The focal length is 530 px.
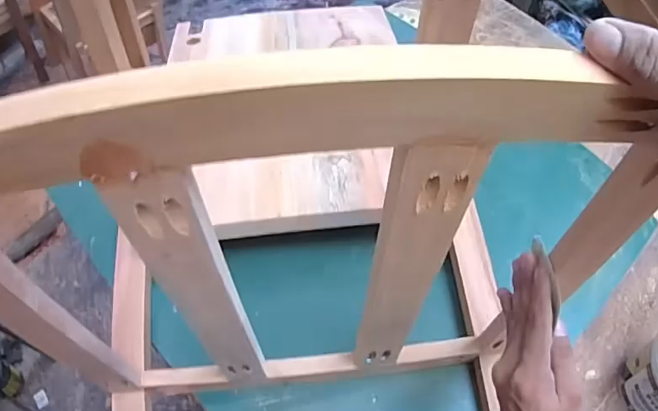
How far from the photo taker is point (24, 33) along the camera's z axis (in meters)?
2.052

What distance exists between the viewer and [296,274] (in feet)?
1.958

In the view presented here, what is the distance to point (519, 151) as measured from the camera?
2.223 feet

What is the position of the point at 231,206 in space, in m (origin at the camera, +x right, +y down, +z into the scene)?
(-0.108, 0.000, 0.578)

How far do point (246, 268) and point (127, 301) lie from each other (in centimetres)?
14.3

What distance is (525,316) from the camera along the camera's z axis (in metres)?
0.372

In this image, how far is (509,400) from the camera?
358mm

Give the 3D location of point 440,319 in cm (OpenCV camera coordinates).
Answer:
(13.3, 13.5, 60.5)

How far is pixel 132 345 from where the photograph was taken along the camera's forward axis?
0.538 metres

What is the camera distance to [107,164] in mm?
200

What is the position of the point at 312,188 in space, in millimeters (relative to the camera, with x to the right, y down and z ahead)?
(-19, -20, 601)

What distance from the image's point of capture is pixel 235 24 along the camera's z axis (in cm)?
86.3

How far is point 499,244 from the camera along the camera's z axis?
681 mm
